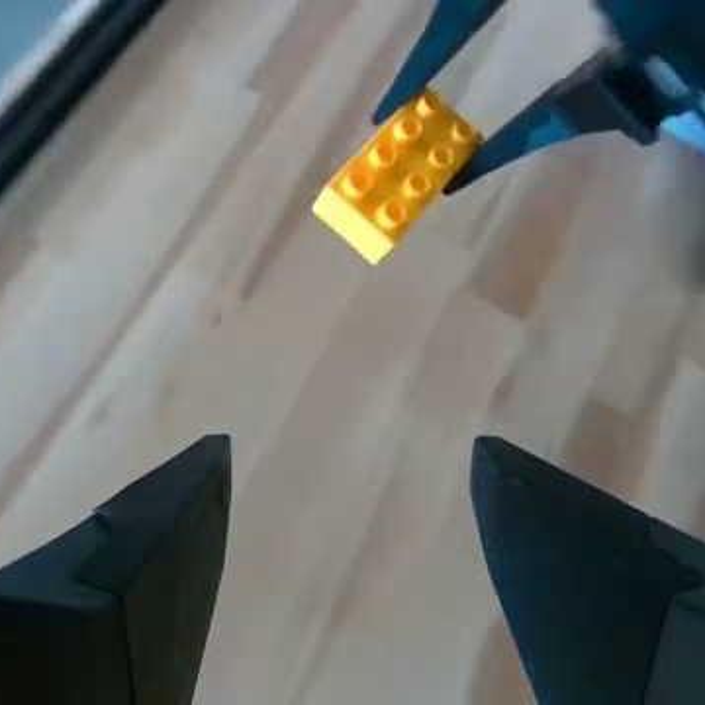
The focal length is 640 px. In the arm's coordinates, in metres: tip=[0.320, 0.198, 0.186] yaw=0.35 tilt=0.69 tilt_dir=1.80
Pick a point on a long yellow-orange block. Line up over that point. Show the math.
Long yellow-orange block: pixel (384, 187)
Spot straight below the gripper: (286, 541)
Offset right in the picture: about 0.023 m
Offset up in the picture: about 0.108 m
Picture right, in the arm's axes = (cos(yaw), sin(yaw)) = (cos(0.35), sin(0.35)) = (0.939, 0.343)
Picture up, in the arm's axes = (-sin(yaw), cos(yaw)) = (-0.343, 0.939)
Move = offset right * picture right + offset up * picture up = 0.023 * (0.939, 0.343) + 0.108 * (-0.343, 0.939) = (-0.015, 0.109) m
New position = tip + move = (0.320, 0.198) + (-0.015, 0.109) = (0.305, 0.307) m
Distance to move = sqrt((-0.015)^2 + 0.109^2) = 0.110 m
Already lined up (within 0.02 m)? 0.110 >= 0.02, so no
